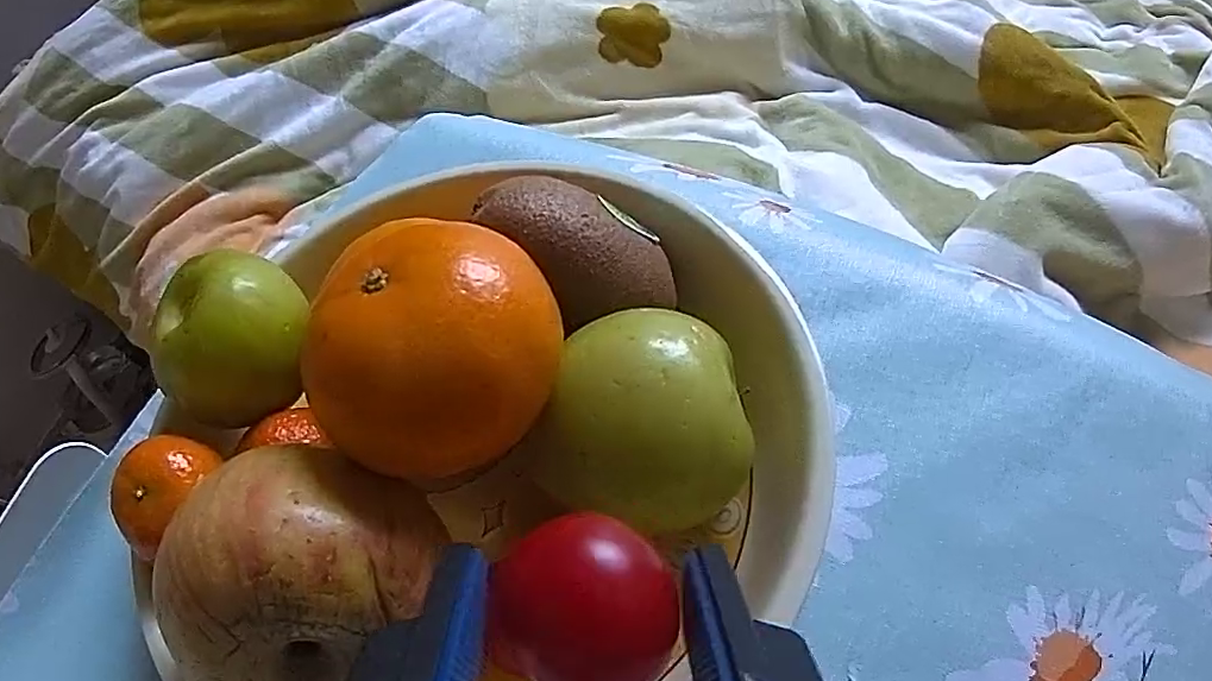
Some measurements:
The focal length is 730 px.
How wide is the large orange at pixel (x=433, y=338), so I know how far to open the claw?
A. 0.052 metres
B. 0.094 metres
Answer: A.
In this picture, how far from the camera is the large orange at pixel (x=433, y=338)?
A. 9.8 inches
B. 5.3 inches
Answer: B.
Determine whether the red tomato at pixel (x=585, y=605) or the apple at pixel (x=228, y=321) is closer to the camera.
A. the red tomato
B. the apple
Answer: A.
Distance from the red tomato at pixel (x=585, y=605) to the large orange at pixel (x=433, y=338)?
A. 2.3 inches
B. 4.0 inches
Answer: A.
